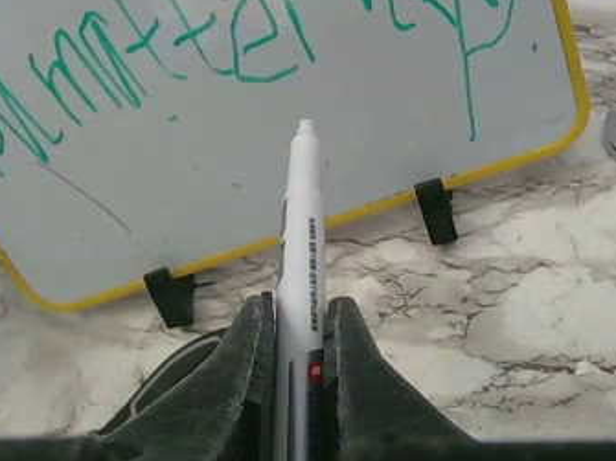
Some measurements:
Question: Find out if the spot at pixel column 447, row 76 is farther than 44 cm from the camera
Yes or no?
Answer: no

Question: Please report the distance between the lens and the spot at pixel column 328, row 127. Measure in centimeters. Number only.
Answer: 32.6

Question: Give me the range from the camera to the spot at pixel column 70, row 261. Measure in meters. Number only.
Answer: 0.373

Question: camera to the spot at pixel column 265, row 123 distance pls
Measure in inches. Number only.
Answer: 12.9

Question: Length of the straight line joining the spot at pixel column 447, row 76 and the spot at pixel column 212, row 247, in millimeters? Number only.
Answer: 143

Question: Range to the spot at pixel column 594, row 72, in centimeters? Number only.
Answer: 36.8

